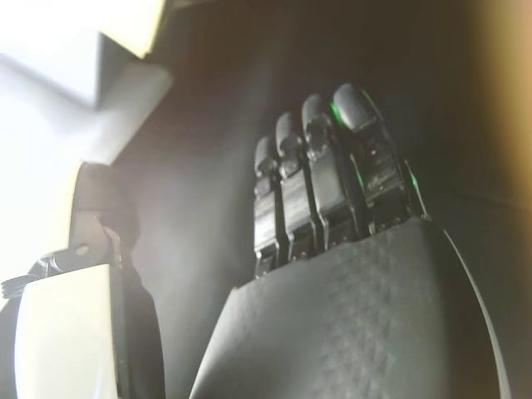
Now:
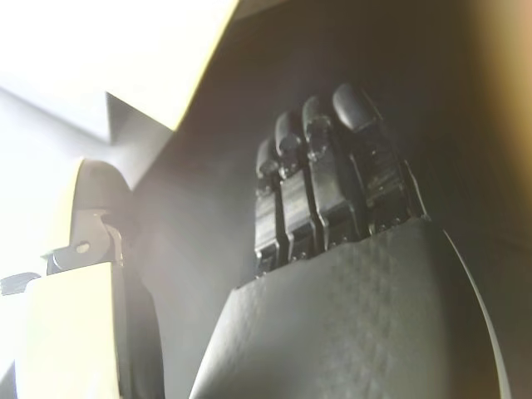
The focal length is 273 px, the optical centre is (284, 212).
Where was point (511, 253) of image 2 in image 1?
[470, 203]
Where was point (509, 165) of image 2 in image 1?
[470, 127]
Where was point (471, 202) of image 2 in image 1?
[437, 160]
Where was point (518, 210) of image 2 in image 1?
[477, 166]
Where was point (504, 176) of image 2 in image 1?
[466, 137]
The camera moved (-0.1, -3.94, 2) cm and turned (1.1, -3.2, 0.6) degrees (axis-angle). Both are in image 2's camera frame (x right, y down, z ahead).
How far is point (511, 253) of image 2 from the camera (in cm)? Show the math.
Same point in image 1: (470, 203)
Lens distortion: small
With the camera's turn undone = (470, 203) rotated by (-1.1, 3.2, -0.6) degrees = (493, 206)
Shift in y = 206 - 253 = -47 px
Pixels from centre = 206 - 212 = -6 px
Depth = (focal length · move down - pixels from centre · move ahead) / shift = (273 · (-3.94) - (-6) · 2) / (-47) = (-1075.62 - (-12)) / (-47) = -1063.62 / (-47) = 22.6 cm
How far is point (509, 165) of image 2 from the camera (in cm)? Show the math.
Same point in image 1: (470, 127)
Lens distortion: small
With the camera's turn undone = (470, 127) rotated by (-1.1, 3.2, -0.6) degrees = (491, 127)
Shift in y = 127 - 165 = -38 px
Pixels from centre = 127 - 212 = -85 px
Depth = (focal length · move down - pixels from centre · move ahead) / shift = (273 · (-3.94) - (-85) · 2) / (-38) = (-1075.62 - (-170)) / (-38) = -905.62 / (-38) = 23.8 cm
